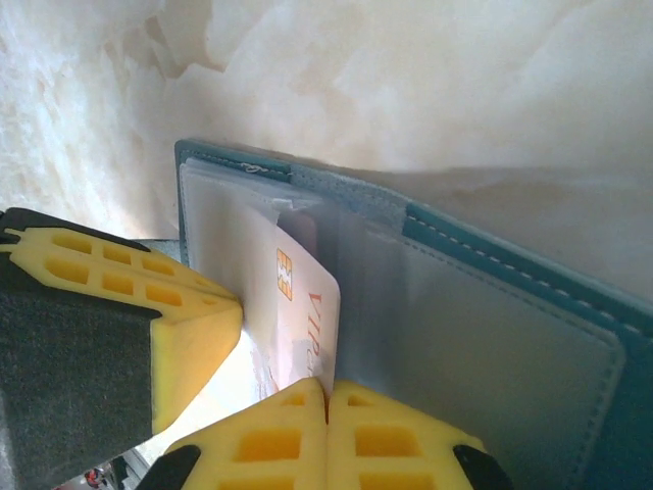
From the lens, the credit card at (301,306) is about 4 in away.
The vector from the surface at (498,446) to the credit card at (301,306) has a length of 2 in.
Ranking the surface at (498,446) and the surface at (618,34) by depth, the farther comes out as the surface at (498,446).
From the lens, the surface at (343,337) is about 4 in away.
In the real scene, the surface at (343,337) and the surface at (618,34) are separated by 3 in, point to point.
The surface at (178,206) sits 6 in from the camera.
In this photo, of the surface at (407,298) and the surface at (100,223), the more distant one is the surface at (100,223).
